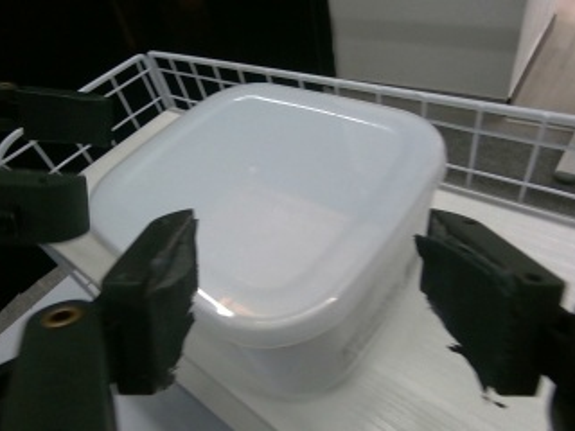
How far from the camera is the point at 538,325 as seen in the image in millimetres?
72

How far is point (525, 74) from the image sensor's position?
67.93 inches

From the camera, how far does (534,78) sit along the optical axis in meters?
1.699

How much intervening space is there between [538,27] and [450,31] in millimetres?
465

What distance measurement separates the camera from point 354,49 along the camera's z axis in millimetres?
1694

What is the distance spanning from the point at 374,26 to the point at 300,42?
30.0 centimetres

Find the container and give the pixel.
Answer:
(274, 207)

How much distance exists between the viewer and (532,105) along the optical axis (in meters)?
1.582

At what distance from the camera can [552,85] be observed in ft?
5.382

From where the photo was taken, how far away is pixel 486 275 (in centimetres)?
7.9

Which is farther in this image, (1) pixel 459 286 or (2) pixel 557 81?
(2) pixel 557 81

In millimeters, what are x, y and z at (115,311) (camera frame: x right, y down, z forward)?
(-29, 16, 65)

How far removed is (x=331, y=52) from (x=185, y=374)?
1653 mm

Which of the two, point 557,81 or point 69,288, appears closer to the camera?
point 69,288

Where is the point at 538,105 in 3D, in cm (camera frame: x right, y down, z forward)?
(100.2, -44.3, 157.7)

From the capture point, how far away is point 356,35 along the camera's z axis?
5.379 feet

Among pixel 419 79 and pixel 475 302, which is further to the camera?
pixel 419 79

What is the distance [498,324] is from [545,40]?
7.614 feet
